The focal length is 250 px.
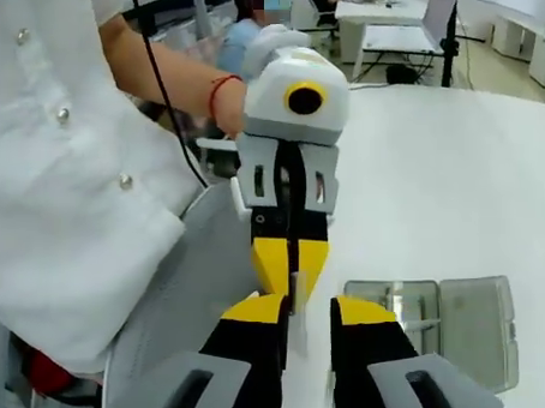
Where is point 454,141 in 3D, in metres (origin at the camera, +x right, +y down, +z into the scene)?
(0.394, -0.134, 0.440)

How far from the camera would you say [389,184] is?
0.41m

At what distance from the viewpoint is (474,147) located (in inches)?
16.31

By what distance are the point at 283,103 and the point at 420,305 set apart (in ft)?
0.96

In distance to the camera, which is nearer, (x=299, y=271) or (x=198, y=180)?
(x=299, y=271)

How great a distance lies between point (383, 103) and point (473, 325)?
557mm

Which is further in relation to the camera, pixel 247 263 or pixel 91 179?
pixel 247 263

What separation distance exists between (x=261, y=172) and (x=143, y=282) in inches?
5.58

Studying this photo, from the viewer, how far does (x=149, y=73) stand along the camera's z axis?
25.7cm

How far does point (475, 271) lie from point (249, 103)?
0.36m

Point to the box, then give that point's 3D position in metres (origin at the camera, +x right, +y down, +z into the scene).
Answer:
(471, 323), at (0.231, 0.154, 0.213)

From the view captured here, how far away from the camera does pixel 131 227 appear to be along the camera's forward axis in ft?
0.62

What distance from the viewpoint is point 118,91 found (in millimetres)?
204

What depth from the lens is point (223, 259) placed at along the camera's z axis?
0.30 metres

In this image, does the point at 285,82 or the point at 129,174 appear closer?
the point at 285,82

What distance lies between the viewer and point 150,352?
0.680ft

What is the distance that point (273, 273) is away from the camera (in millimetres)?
145

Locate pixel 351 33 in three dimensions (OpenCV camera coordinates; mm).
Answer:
(763, -1772, 2109)
